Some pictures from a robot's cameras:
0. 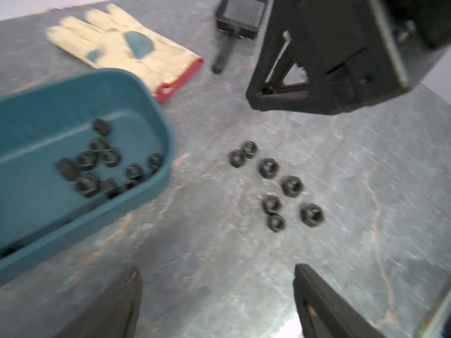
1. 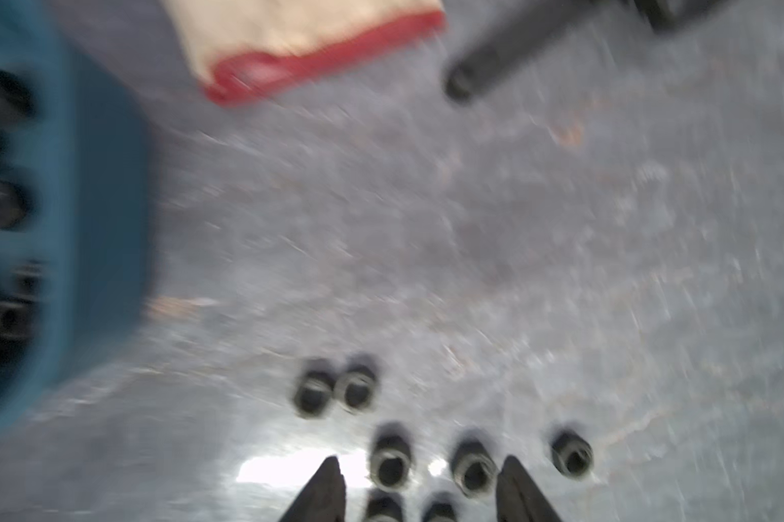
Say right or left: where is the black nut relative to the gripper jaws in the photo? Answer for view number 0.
Left.
